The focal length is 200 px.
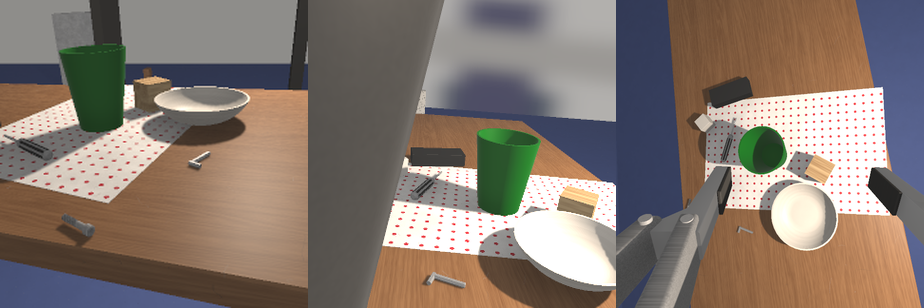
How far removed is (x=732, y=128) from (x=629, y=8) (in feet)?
5.98

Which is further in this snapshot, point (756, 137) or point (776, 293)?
point (776, 293)

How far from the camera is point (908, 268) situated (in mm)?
400

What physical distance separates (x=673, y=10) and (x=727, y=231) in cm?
64.4

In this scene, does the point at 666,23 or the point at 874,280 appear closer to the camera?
the point at 874,280

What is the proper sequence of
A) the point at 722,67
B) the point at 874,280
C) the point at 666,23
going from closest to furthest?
the point at 874,280 → the point at 722,67 → the point at 666,23

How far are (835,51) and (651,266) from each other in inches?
20.72

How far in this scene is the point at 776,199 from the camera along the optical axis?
0.44 meters

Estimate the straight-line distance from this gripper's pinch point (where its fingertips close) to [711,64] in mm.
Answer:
528

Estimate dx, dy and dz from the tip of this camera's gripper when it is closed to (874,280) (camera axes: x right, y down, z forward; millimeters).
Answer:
(191, 241, 286)

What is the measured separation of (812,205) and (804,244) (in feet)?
0.27

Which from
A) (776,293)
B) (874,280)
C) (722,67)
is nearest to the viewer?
(874,280)

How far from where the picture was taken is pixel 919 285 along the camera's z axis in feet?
3.17

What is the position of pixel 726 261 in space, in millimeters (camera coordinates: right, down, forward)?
(-105, 257, 489)

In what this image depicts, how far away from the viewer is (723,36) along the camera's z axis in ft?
1.81

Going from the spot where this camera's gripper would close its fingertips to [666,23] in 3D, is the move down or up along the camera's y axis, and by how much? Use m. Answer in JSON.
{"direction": "up", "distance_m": 0.962}

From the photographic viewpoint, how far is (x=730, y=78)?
1.753 feet

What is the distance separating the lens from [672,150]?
1.37 m

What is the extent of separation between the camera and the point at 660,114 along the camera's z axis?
55.90 inches

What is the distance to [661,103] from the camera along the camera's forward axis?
4.676 ft

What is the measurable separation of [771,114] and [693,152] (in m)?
0.23

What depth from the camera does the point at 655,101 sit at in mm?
1441

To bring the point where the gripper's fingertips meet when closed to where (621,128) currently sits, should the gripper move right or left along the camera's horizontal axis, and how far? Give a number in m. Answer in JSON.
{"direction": "left", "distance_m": 1.102}

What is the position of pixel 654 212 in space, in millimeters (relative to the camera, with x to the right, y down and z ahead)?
(-762, 391, 1353)

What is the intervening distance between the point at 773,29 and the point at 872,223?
1.680 feet

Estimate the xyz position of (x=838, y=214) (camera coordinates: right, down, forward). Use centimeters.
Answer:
(14.8, 12.9, 43.9)
